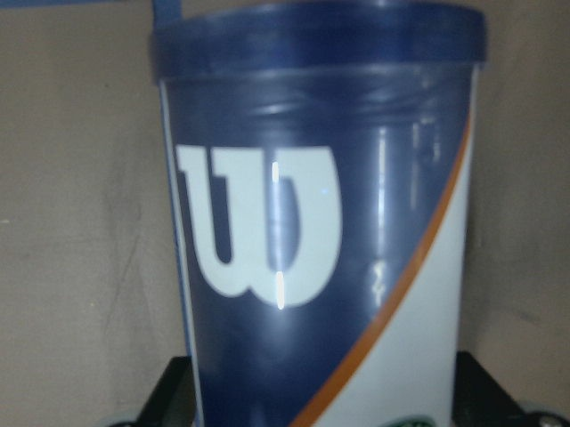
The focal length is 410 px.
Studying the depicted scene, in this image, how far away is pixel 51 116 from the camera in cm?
14.4

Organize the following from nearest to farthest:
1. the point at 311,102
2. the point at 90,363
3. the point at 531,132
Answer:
the point at 311,102, the point at 531,132, the point at 90,363

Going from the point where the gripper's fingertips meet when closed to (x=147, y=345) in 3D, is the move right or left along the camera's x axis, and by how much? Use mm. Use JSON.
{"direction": "left", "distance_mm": 68}

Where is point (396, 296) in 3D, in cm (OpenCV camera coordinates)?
(2.2, 1.6, 8.3)

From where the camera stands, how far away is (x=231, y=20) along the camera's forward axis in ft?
0.227

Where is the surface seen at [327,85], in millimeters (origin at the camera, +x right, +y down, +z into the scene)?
(7, -22, 71)

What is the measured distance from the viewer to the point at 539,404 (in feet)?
0.555

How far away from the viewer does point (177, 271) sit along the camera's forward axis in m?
0.157

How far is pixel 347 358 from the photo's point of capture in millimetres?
84

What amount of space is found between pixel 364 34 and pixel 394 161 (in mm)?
23

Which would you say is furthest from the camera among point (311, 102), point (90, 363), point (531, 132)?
point (90, 363)

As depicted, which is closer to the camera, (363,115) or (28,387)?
(363,115)

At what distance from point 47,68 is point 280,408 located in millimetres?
132

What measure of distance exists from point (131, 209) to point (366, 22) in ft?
0.371

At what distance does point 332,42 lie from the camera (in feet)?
0.225

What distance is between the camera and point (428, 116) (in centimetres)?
7.7

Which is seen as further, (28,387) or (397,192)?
(28,387)

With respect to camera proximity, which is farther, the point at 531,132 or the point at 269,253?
the point at 531,132

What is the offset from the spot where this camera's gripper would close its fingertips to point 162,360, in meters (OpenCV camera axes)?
(-0.062, 0.001, 0.007)

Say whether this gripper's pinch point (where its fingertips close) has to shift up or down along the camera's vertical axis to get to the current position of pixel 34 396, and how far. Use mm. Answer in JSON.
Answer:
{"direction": "down", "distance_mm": 19}

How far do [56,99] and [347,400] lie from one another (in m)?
0.134

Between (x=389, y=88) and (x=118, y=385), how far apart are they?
0.161 metres

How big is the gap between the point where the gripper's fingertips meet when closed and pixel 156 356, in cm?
6.5

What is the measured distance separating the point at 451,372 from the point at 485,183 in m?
0.071

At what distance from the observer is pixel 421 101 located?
2.98 inches

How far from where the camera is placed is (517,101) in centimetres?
14.1

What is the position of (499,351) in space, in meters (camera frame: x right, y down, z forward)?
(0.085, 0.055, 0.165)
